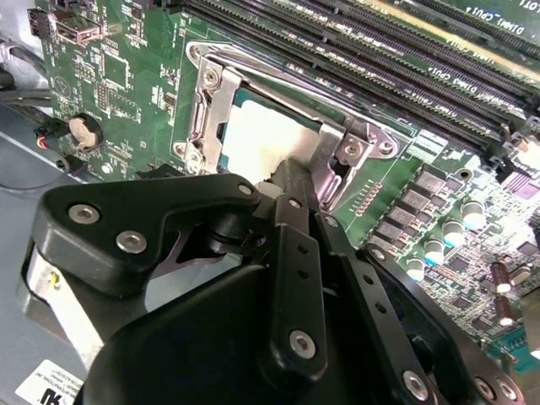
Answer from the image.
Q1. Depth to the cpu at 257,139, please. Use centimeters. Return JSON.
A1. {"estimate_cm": 15.5}

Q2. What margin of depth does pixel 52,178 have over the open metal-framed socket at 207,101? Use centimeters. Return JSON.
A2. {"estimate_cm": 7.1}

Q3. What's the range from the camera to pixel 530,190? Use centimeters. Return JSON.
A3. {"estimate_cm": 12.8}

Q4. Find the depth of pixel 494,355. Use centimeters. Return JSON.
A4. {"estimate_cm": 17.9}

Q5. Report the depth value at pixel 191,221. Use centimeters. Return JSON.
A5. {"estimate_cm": 9.9}

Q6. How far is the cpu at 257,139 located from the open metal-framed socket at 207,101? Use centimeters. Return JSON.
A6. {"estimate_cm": 3.1}

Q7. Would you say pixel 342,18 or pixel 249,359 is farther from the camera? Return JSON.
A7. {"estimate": "pixel 342,18"}

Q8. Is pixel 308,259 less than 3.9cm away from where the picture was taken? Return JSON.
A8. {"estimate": false}

